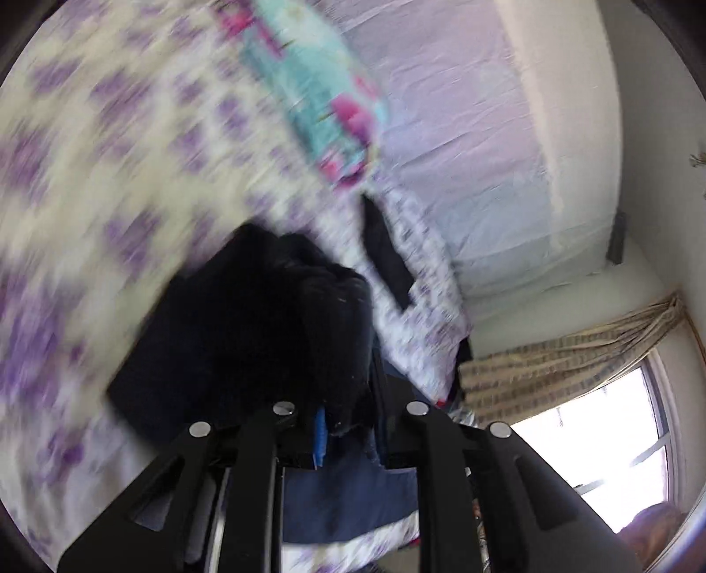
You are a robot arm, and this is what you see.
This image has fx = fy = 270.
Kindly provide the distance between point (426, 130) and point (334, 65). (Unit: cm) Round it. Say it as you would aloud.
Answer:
Forty-four centimetres.
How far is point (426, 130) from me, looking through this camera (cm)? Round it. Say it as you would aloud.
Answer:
Seventy-one centimetres.
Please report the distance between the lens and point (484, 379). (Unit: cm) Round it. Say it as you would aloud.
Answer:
Ninety-eight centimetres.
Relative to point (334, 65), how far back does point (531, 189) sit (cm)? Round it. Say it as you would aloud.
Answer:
Forty-three centimetres.
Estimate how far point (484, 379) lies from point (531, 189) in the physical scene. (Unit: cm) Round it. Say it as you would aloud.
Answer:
Seventy-eight centimetres.
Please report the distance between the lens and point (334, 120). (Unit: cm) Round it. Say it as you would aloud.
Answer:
Thirty-eight centimetres.
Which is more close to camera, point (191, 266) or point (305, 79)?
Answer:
Point (191, 266).
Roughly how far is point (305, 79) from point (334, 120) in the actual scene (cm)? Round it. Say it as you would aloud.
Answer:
Nine centimetres.
